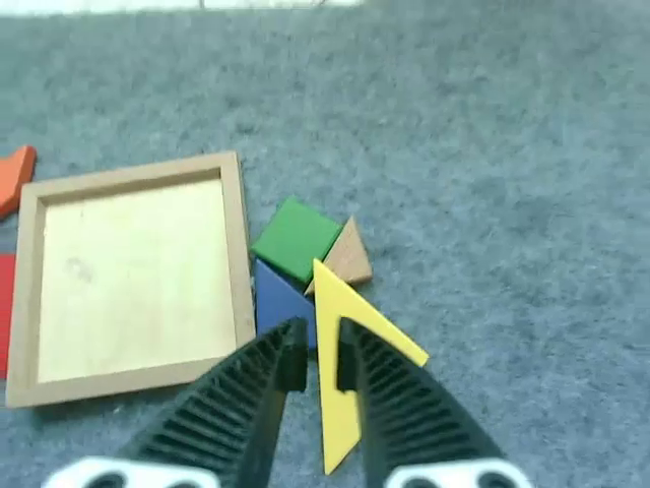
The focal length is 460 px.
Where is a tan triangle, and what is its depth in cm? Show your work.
Pixel: (351, 261)
Edges: (324, 260), (363, 247)
Size in pixels = √((363 − 324)² + (260 − 247)²) = 41 px
Real size ≈ 2.0 cm
Distance from the camera = focal length × real size / size in pixels = 460 × 2.0 / 41 = 22.4 cm
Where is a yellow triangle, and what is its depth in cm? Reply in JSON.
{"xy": [334, 302], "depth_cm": 20.6}
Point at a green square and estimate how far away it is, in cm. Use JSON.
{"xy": [297, 239], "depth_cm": 22.3}
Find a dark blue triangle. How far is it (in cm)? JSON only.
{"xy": [275, 296], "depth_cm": 21.9}
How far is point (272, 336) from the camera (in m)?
0.113
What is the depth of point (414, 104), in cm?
24.3
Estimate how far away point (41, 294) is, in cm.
23.9
